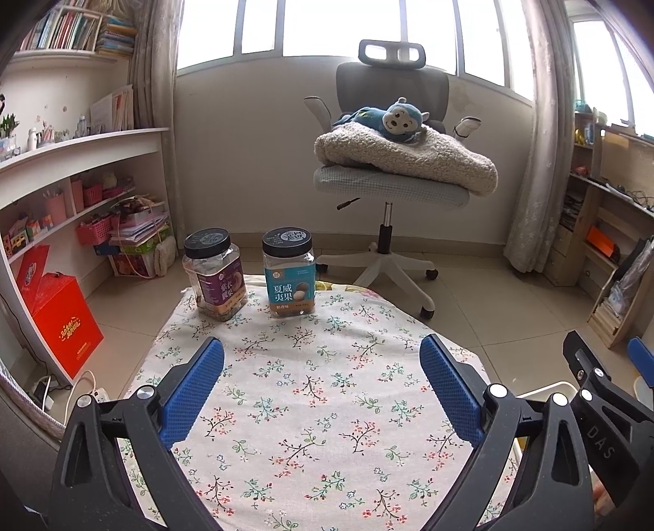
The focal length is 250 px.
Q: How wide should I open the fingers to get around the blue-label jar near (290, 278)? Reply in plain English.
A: I'd say 9.3cm.
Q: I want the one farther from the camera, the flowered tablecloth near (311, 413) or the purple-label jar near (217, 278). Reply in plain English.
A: The purple-label jar lies farther out.
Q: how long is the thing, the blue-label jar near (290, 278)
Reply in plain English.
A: I'd guess 17.7cm.
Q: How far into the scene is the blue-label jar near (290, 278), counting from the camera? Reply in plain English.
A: About 45.7cm from the camera.
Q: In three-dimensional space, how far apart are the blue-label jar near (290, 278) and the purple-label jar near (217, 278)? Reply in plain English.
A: 13.7cm
